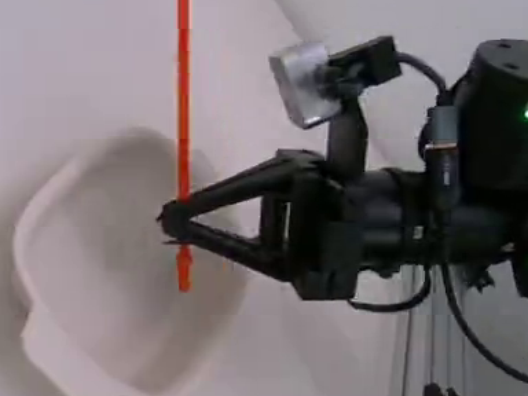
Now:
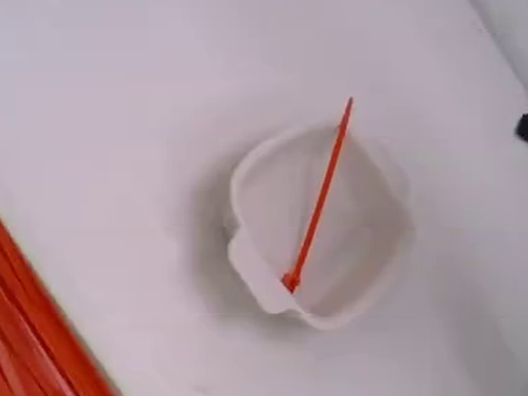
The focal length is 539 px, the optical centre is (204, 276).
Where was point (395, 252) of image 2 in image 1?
[227, 288]
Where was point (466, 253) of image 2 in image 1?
hidden
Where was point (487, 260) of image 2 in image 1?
hidden
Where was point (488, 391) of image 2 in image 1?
out of view
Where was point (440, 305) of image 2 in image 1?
[278, 329]
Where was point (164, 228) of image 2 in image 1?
out of view
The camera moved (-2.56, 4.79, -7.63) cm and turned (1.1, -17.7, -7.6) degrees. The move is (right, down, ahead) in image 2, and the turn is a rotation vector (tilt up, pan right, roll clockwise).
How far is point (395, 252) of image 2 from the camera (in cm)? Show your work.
Same point in image 1: (227, 288)
Lens distortion: small
With the camera's turn undone = (227, 288) rotated by (-1.1, 17.7, 7.6) degrees = (399, 314)
Parallax in y = 314 - 252 = 62 px
Pixels from centre = 314 - 276 = 38 px
Depth = (focal length · move down - pixels from centre · move ahead) / parallax = (539 · 4.79 - 38 · (-7.63)) / 62 = (2581.81 - (-289.94)) / 62 = 2871.75 / 62 = 46.3 cm
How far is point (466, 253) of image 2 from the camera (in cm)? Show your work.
Same point in image 1: hidden, so can't triangulate
Depth ≈ 59.1 cm
